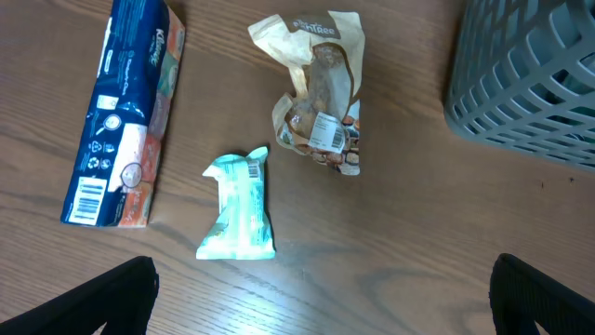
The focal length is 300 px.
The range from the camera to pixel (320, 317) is 350 millimetres.
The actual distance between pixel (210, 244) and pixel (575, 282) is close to 429 millimetres.
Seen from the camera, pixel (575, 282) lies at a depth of 356 millimetres.
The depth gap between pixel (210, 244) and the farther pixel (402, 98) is 63 millimetres.
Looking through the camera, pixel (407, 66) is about 400 millimetres away.
